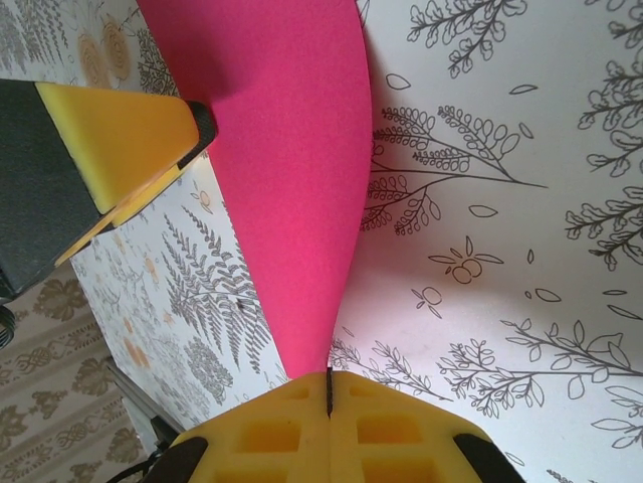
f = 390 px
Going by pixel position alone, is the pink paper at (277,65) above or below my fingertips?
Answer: Above.
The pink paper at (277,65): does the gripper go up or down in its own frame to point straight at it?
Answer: Up.
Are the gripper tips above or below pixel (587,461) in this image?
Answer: Above.
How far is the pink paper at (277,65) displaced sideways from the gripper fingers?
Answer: 1.5 centimetres to the left.
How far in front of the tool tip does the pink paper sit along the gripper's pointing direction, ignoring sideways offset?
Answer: 6.0 centimetres.
